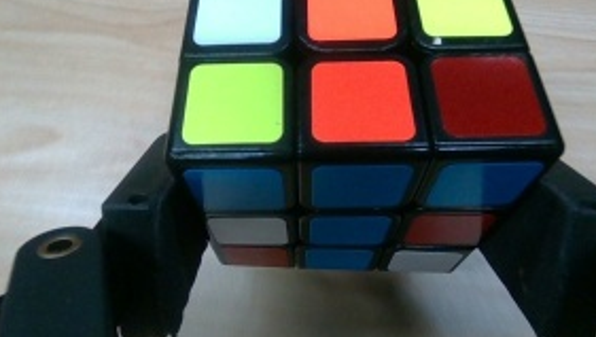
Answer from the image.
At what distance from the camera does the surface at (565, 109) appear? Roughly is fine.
6 in
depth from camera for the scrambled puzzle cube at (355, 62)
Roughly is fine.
3 in
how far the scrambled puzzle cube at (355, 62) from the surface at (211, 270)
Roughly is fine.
4 in
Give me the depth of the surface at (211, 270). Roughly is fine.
5 in
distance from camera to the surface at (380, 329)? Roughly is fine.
5 in
